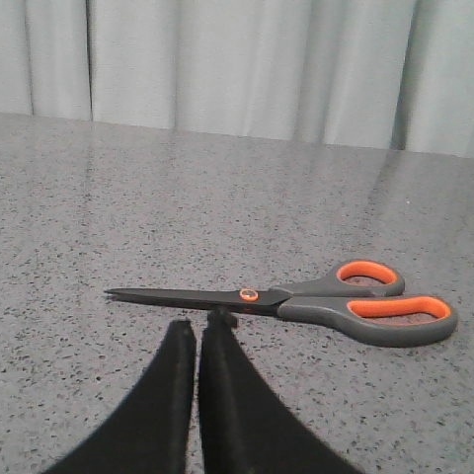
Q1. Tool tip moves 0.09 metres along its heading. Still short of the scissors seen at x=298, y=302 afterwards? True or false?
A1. true

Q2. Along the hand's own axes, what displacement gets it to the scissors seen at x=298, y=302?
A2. Shift 58 millimetres right, 70 millimetres down and 144 millimetres forward.

